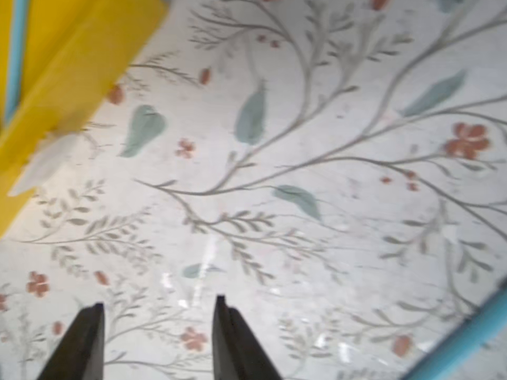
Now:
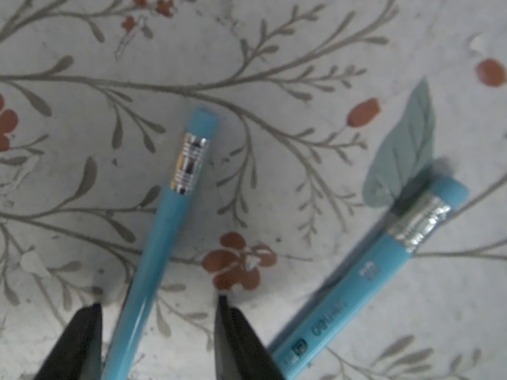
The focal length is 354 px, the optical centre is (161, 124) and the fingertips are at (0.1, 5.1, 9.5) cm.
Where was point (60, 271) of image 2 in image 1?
[468, 245]
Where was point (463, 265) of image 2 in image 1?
out of view
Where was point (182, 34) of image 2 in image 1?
out of view
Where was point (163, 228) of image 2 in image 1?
out of view
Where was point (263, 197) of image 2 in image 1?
out of view
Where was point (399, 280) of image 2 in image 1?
out of view
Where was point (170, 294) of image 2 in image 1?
out of view
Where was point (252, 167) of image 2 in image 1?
out of view
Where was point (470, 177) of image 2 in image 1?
out of view
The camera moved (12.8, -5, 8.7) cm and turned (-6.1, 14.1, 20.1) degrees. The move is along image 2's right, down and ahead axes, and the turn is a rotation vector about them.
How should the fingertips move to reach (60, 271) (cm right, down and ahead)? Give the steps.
In image 1: (468, 245)
Lens distortion: small
With the camera's turn undone = (468, 245) rotated by (6.1, -14.1, -20.1) degrees = (350, 110)
Disparity in x = 350 - 60 = 290 px
Pixels from centre = 350 - 161 = 189 px
Depth = (focal length × move right - pixels from centre × move ahead) / disparity = (354 × 12.8 - 189 × 8.7) / 290 = (4531.2 - 1644.3) / 290 = 2886.9 / 290 = 10.0 cm
Right of the camera ≈ -2.9 cm
Down from the camera ≈ 3.9 cm
Offset = (right, down, depth) - fingertips = (-2.9, 3.9, 10.0) - (0.1, 5.1, 9.5) = (-3.0, -1.2, 0.5) cm
Between the fingers? maybe
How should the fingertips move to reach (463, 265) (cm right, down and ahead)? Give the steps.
In image 1: out of view, so can't triangulate
Estimated depth ≈ 9.9 cm
Right of the camera ≈ 8.5 cm
Down from the camera ≈ 3.7 cm
Offset = (right, down, depth) - fingertips = (8.5, 3.7, 9.9) - (0.1, 5.1, 9.5) = (8.4, -1.4, 0.4) cm
Between the fingers? no
